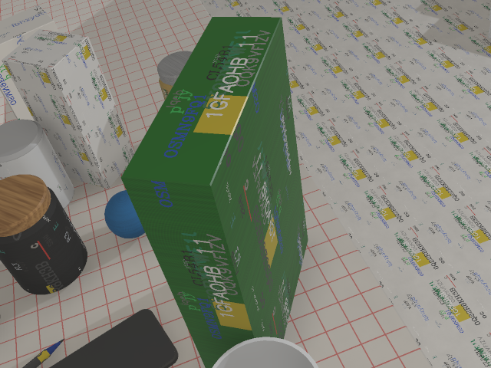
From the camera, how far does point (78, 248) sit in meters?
0.629

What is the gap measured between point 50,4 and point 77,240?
2.274ft

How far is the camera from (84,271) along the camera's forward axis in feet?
2.119

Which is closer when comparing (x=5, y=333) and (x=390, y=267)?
(x=5, y=333)

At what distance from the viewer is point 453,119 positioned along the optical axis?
1942 millimetres

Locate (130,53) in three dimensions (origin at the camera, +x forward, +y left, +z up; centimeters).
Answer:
(96.0, 19.5, 22.3)

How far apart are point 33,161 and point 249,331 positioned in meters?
0.360

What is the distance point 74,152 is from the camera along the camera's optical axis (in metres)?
0.707

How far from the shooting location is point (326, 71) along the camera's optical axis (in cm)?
224.2

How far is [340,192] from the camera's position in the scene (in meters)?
1.790

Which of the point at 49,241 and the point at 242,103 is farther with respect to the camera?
the point at 49,241

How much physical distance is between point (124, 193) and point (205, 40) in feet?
0.893

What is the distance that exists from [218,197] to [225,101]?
0.236 feet

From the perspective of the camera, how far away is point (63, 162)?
29.07 inches

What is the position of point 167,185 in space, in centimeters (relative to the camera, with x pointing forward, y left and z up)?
(32.6, 4.5, -0.1)

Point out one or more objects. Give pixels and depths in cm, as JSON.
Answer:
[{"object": "box", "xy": [225, 186], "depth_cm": 34.1}]

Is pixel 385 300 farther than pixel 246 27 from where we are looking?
Yes

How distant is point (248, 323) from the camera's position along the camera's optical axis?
0.423 m
